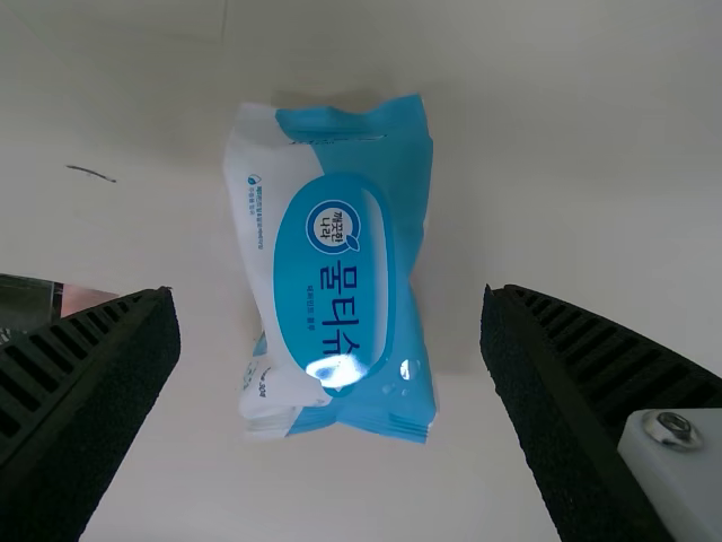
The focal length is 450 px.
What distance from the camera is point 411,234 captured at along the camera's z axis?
0.170m

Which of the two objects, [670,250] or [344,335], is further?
[670,250]

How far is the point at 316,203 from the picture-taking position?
0.164 m

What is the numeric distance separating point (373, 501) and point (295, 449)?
0.054m

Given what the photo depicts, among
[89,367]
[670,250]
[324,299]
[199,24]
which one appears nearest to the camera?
[89,367]

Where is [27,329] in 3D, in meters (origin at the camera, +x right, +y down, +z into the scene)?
(-0.171, 0.030, 0.224)

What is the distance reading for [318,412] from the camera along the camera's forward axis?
0.598 ft

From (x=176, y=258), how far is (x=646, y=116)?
25.0 cm

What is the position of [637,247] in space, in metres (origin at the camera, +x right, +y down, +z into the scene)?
(0.146, -0.012, 0.233)

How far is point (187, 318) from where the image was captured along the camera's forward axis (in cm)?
22.8

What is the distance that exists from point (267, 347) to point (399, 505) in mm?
138

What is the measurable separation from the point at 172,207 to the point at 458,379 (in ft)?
0.569

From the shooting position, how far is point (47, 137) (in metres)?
0.213

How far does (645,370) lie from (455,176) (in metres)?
0.160

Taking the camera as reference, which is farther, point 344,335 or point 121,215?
point 121,215

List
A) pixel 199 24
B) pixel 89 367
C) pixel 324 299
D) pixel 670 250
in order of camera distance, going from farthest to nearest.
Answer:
1. pixel 670 250
2. pixel 199 24
3. pixel 324 299
4. pixel 89 367

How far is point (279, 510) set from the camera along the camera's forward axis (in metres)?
0.244

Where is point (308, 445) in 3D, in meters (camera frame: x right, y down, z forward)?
(-0.029, 0.095, 0.240)

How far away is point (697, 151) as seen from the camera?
22.7 cm

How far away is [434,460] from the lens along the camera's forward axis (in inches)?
9.63

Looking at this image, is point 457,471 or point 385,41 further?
point 457,471

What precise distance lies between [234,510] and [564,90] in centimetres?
28.3

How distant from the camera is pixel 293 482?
0.243 metres
